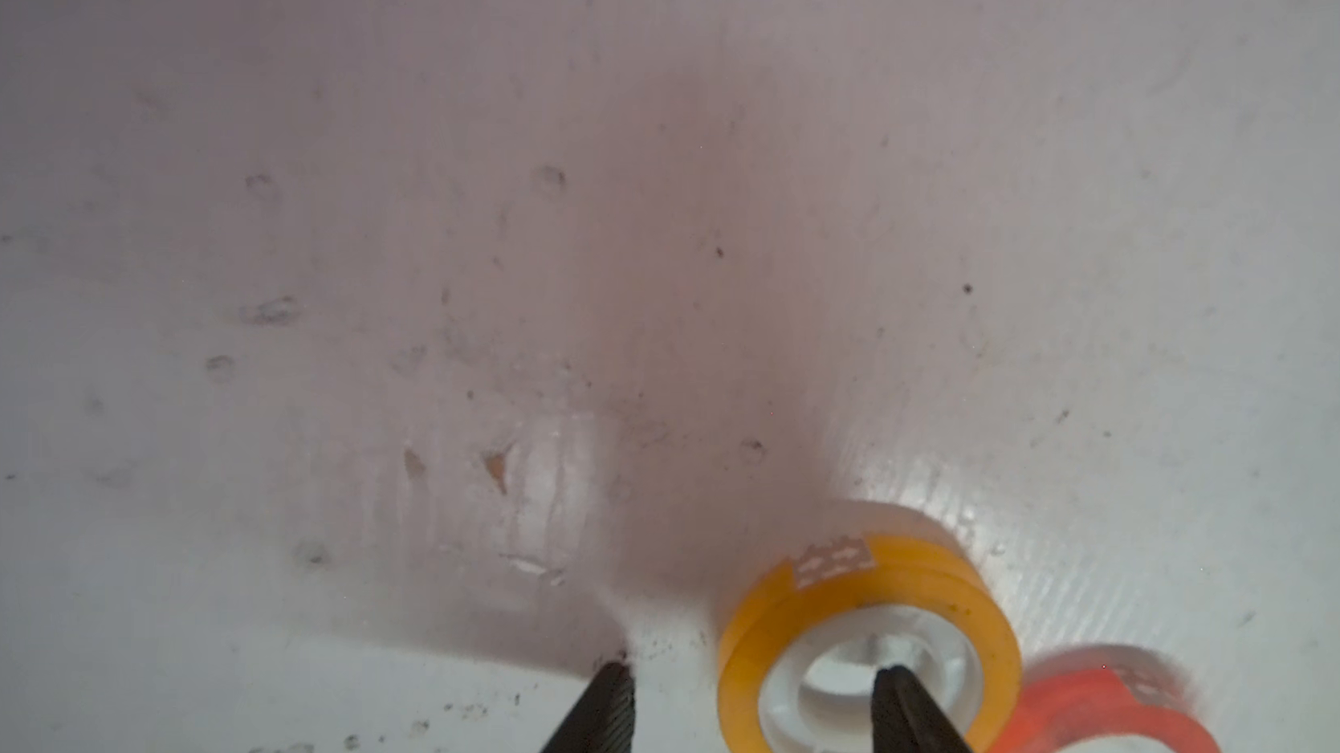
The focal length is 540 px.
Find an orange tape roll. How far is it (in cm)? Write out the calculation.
Position in the image: (873, 602)
Opposite edges: (724, 738), (991, 597)
Span in pixels = sqrt((991 - 724)**2 + (738 - 597)**2) = 302 px
True span ~ 5.4 cm
Distance = focal length * true span / span in pixels = 540 * 5.4 / 302 = 9.7 cm
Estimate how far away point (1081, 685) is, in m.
0.105
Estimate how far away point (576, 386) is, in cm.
8.0
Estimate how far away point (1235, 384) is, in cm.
8.5
